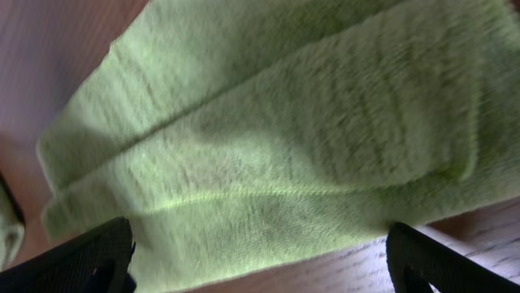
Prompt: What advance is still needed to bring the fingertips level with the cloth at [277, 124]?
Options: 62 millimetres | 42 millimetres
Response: 42 millimetres

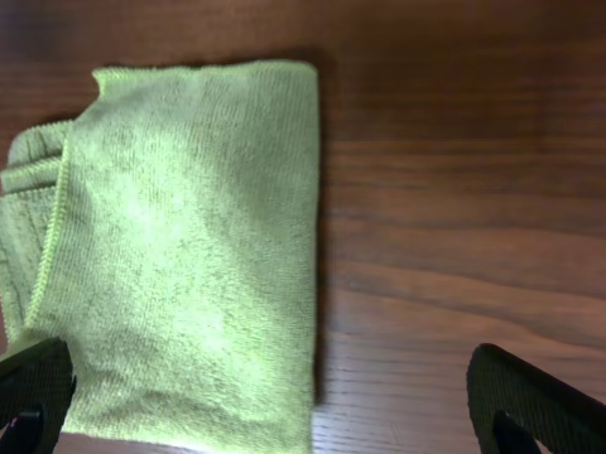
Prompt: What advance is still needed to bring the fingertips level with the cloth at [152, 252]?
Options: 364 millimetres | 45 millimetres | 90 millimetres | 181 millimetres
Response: 90 millimetres

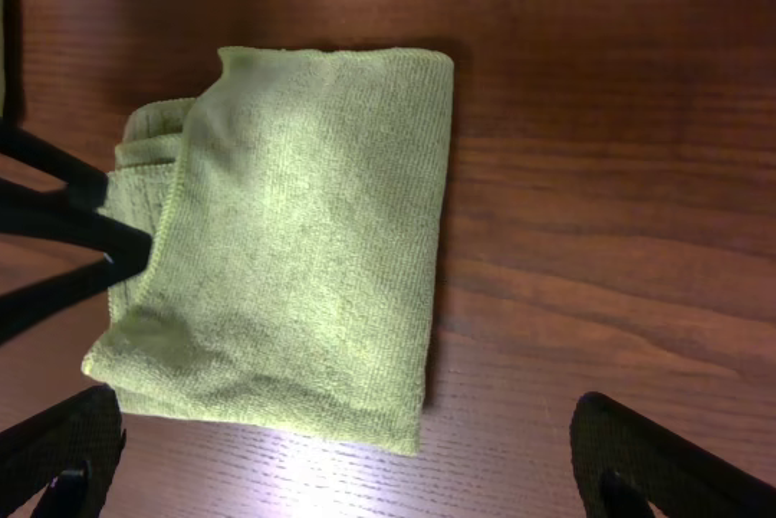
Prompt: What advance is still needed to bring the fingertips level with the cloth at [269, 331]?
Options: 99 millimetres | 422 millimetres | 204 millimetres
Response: 99 millimetres

